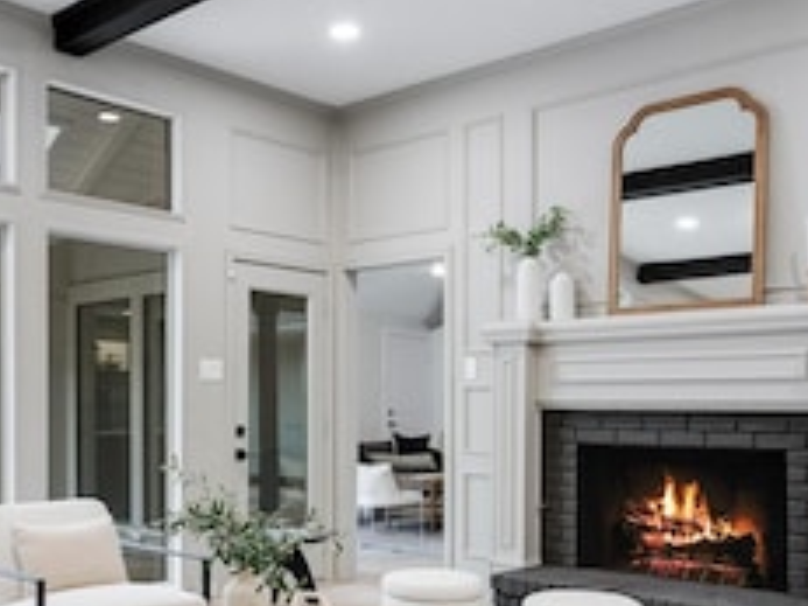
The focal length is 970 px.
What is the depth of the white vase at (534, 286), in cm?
518.4
